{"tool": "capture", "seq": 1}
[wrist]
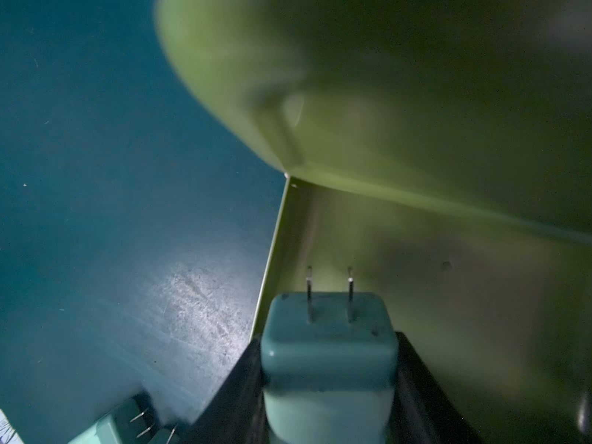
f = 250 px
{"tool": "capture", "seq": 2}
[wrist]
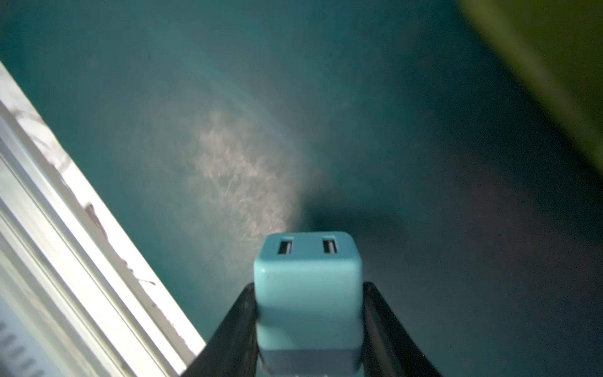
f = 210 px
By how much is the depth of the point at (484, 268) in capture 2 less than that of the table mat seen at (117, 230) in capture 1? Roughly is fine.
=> 5 in
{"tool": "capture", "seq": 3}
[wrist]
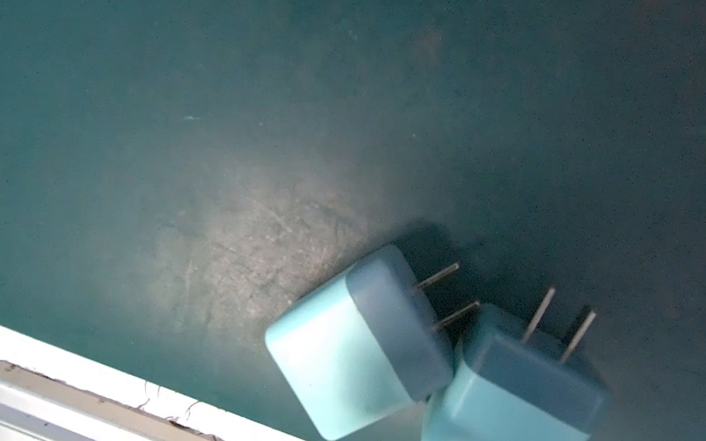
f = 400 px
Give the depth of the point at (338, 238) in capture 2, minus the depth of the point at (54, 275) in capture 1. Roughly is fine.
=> -7 in
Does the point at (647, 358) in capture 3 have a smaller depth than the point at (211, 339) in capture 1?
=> Yes
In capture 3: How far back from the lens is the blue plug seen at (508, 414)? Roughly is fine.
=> 4 in
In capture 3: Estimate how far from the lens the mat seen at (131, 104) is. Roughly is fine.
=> 6 in
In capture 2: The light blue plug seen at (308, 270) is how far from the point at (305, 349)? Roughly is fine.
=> 1 in
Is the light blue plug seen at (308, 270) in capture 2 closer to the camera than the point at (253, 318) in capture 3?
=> Yes
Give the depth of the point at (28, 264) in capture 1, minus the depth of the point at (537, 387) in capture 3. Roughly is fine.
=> 6 in
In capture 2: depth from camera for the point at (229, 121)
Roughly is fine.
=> 5 in
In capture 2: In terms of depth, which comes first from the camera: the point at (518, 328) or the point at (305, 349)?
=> The point at (305, 349)
